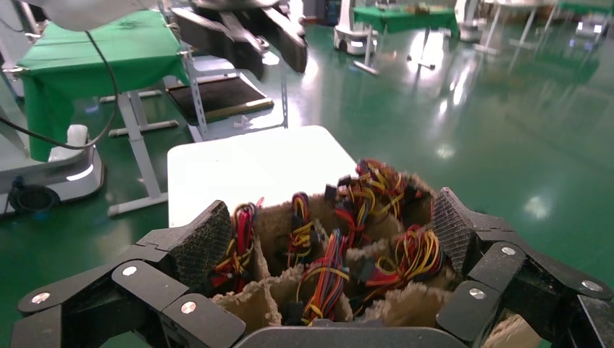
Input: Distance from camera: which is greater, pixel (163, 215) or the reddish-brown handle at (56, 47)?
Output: no reddish-brown handle in this image
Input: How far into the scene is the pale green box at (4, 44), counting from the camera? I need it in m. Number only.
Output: no pale green box in view
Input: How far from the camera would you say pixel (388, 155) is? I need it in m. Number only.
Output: 2.34
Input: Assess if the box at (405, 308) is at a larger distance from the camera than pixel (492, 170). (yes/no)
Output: no
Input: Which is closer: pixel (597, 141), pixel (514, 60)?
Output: pixel (597, 141)
